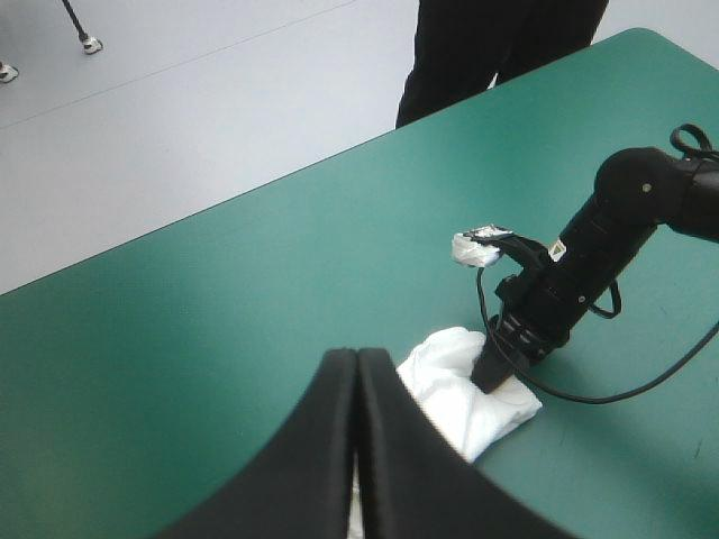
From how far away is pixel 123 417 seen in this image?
1.822ft

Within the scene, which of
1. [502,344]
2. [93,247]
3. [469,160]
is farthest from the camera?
[93,247]

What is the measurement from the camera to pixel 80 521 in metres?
0.499

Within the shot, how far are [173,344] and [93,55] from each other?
6.523 ft

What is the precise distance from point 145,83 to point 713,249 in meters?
1.946

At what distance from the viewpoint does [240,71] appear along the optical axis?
2055 mm

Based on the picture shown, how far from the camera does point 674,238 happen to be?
62.2cm

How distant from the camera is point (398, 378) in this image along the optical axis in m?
0.099

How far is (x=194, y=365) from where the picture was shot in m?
0.583

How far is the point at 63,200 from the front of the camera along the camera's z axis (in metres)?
1.734

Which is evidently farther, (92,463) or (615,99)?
(615,99)

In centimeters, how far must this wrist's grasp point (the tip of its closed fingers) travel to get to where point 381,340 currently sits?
46.7

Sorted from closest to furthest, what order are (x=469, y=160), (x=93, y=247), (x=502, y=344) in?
(x=502, y=344), (x=469, y=160), (x=93, y=247)

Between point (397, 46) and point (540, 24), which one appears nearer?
point (540, 24)

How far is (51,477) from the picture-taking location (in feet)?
1.721

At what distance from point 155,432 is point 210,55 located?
1.858 metres

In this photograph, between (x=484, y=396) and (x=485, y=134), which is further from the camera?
(x=485, y=134)

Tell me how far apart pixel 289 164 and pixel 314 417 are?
169.0 centimetres

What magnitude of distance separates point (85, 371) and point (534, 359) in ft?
1.487

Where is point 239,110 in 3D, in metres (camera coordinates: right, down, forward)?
(-0.397, -0.454, 1.922)

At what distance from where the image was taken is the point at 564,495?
47.3cm

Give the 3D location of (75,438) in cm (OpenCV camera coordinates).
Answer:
(-27.2, 19.2, 54.6)

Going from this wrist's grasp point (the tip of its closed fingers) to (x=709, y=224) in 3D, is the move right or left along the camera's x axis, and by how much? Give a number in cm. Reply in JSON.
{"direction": "right", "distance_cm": 22.8}

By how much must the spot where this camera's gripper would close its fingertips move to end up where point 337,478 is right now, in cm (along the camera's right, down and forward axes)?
(-0.4, -0.1, -4.9)

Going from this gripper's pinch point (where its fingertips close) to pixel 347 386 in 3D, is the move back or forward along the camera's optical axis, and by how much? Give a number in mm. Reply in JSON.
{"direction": "back", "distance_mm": 23}

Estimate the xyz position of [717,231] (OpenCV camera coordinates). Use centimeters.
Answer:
(23.4, -0.7, 36.4)

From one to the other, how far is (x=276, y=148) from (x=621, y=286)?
4.455 ft
